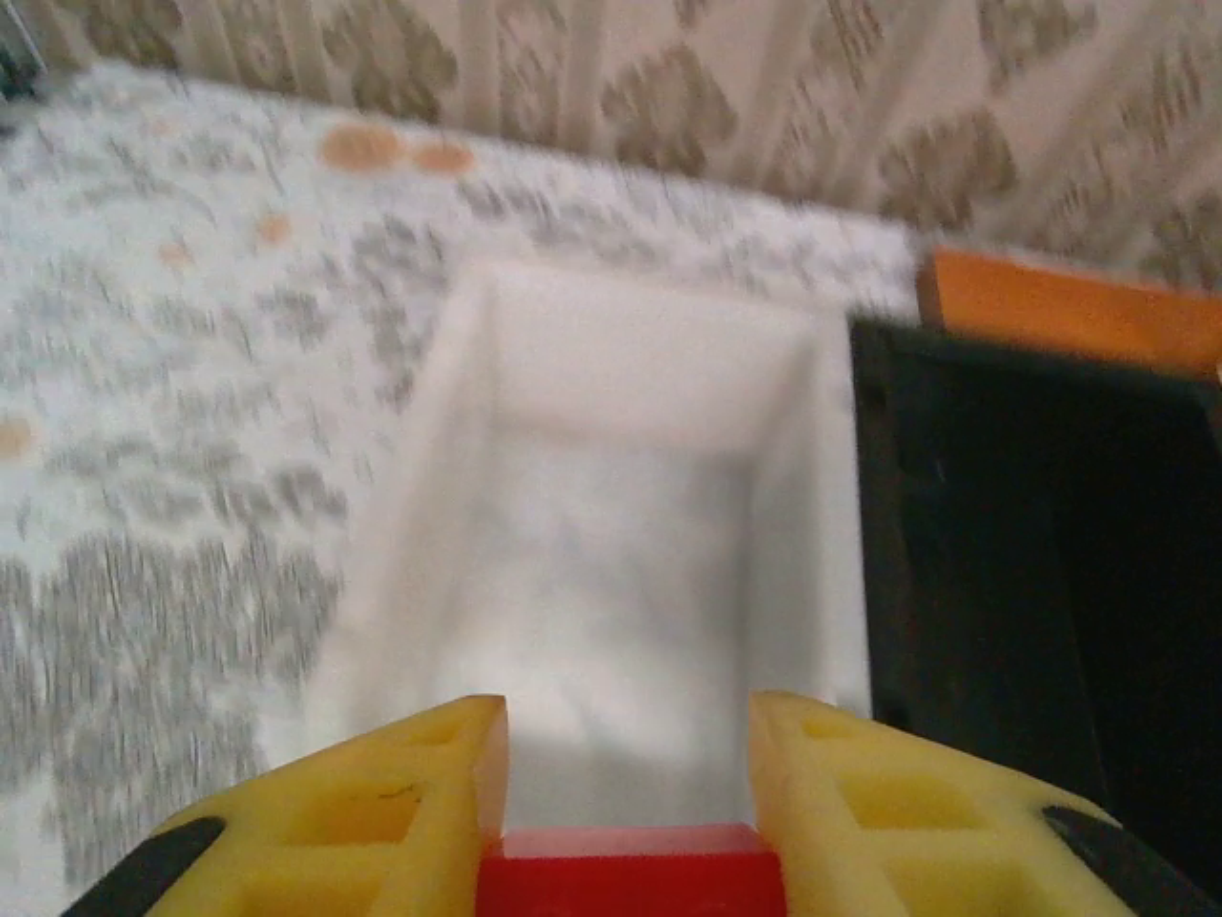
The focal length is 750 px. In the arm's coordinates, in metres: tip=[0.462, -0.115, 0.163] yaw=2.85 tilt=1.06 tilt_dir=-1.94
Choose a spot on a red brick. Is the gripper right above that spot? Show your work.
Red brick: at (632, 875)
Spot straight below the gripper: (560, 860)
Offset right in the image ≈ -0.002 m
Offset up in the image ≈ -0.017 m
Image right, in the arm's axes = (cos(yaw), sin(yaw)) = (cos(2.85), sin(2.85)) = (-0.958, 0.287)
Image up, in the arm's axes = (-sin(yaw), cos(yaw)) = (-0.287, -0.958)
Move = offset right × image right + offset up × image up = -0.002 × (-0.958, 0.287) + (-0.017) × (-0.287, -0.958) = (0.007, 0.016) m
Target = tip + move = (0.462, -0.115) + (0.007, 0.016) = (0.469, -0.099) m
Length of the move = √(0.007² + 0.016²) = 0.017 m
Lined up (within 0.02 m)? 0.017 < 0.02, so yes
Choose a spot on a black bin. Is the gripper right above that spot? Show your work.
Black bin: at (1032, 574)
Spot straight below the gripper: (560, 860)
Offset right in the image ≈ 0.170 m
Offset up in the image ≈ 0.094 m
Image right, in the arm's axes = (cos(yaw), sin(yaw)) = (cos(2.85), sin(2.85)) = (-0.958, 0.287)
Image up, in the arm's axes = (-sin(yaw), cos(yaw)) = (-0.287, -0.958)
Move = offset right × image right + offset up × image up = 0.170 × (-0.958, 0.287) + 0.094 × (-0.287, -0.958) = (-0.190, -0.041) m
Target = tip + move = (0.462, -0.115) + (-0.190, -0.041) = (0.272, -0.156) m
Length of the move = √((-0.190)² + (-0.041)²) = 0.194 m
Lined up (within 0.02 m)? 0.194 ≥ 0.02, so no
